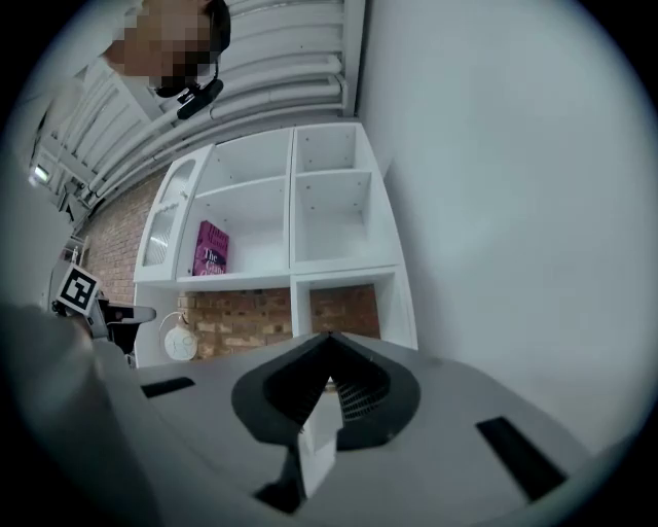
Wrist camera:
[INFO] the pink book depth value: 0.548 m.
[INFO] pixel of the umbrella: Umbrella not visible.
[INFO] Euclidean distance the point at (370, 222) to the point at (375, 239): 0.077 m.
